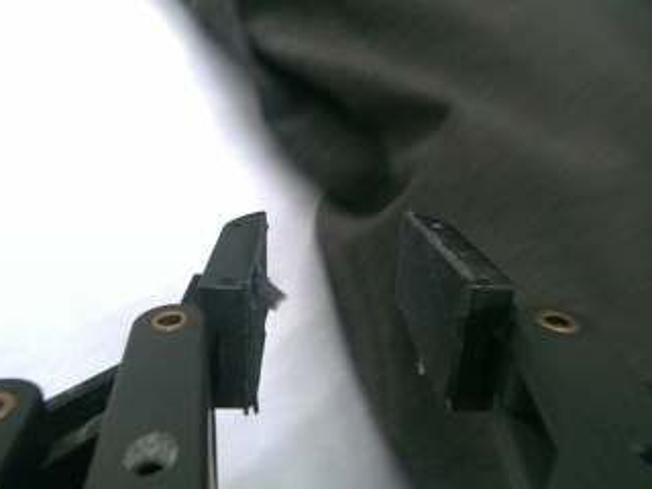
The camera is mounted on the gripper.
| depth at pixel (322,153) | 20 cm. |
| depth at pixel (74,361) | 14 cm. |
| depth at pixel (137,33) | 22 cm. |
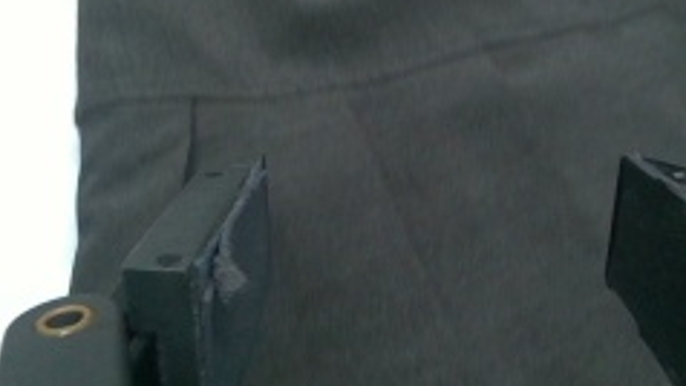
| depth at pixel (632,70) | 24 cm. |
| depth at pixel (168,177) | 20 cm. |
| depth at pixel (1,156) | 20 cm. |
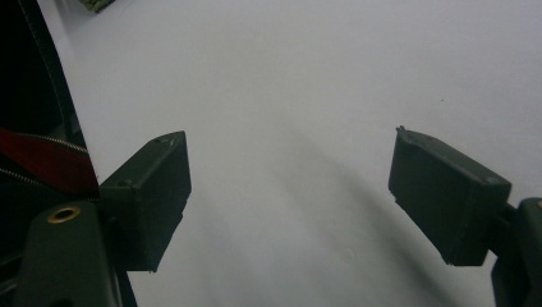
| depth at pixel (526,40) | 14 cm. |
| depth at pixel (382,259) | 12 cm. |
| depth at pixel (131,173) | 7 cm. |
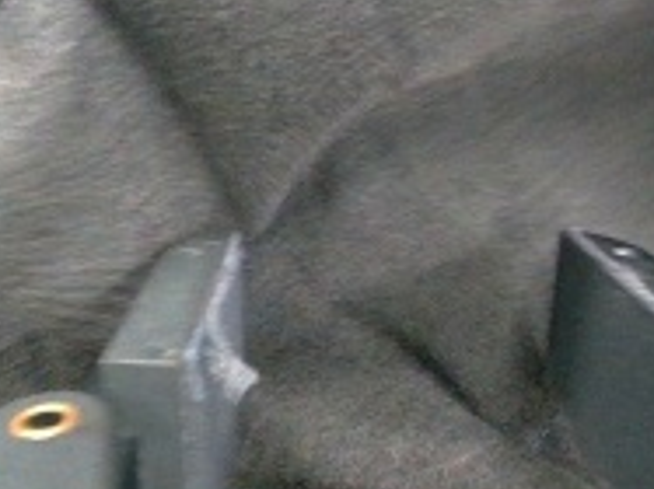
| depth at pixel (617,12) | 14 cm. |
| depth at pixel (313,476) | 12 cm. |
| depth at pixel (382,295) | 15 cm. |
